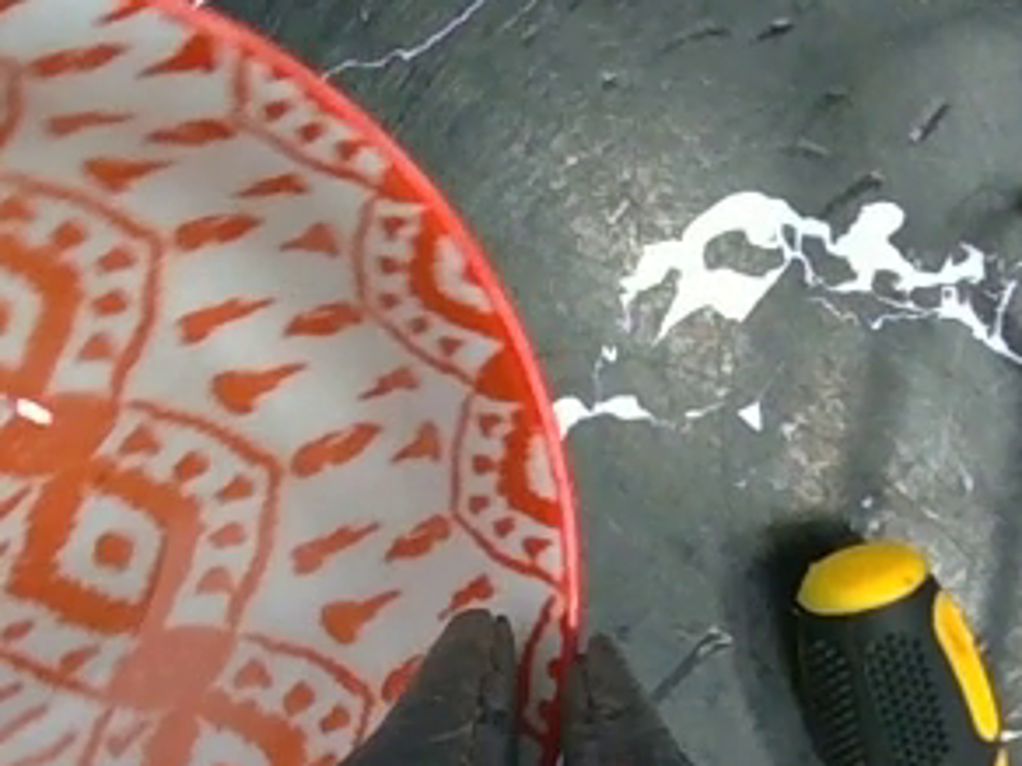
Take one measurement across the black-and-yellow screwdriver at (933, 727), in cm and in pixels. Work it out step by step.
Real size ≈ 2.4 cm
Edge pixels: (827, 763), (997, 707)
Apparent size = √((997 − 827)² + (763 − 707)²) = 179 px
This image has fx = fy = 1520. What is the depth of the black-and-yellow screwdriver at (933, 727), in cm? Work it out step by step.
Depth = focal length × real size ÷ apparent size = 1520 × 2.4 ÷ 179 = 20.4 cm
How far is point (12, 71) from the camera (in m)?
0.136
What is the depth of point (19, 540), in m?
0.170
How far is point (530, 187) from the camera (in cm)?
21.0
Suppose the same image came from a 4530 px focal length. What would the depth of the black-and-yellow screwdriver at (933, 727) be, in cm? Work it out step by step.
Depth = focal length × real size ÷ apparent size = 4530 × 2.4 ÷ 179 = 60.7 cm
